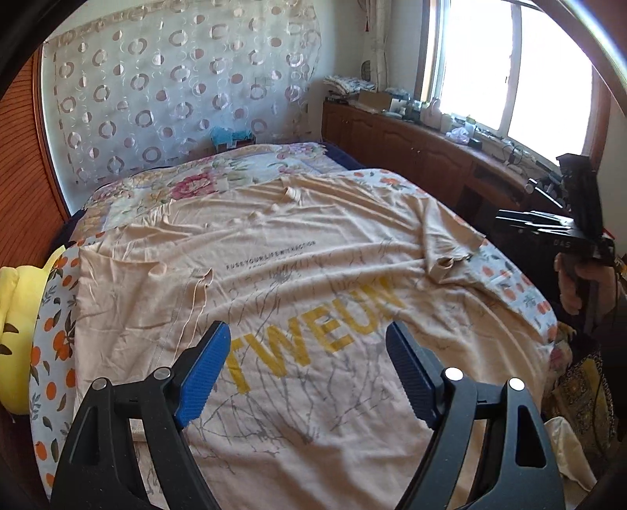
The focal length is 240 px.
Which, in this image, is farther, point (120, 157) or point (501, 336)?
point (120, 157)

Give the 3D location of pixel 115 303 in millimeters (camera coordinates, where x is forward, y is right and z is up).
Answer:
(193, -202, -42)

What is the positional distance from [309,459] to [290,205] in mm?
305

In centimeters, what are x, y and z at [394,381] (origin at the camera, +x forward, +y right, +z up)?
(16.7, 6.9, -9.4)

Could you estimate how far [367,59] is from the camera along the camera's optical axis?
1.654 metres

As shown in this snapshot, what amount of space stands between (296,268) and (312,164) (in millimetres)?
1019

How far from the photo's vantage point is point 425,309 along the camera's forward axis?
0.219m

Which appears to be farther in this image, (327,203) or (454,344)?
(327,203)

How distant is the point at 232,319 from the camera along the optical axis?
20.2 cm

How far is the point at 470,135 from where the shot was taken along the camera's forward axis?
115.3 cm

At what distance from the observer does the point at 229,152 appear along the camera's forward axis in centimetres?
123.1

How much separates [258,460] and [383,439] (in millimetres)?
87

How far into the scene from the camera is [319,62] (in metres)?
1.604

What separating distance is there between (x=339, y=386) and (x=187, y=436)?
0.396ft

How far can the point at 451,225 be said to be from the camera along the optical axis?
0.336m

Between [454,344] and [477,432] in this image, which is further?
[454,344]

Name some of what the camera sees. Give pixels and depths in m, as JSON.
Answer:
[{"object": "brown wooden cabinet", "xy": [423, 157], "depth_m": 1.290}]

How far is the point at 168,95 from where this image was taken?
1.268 meters
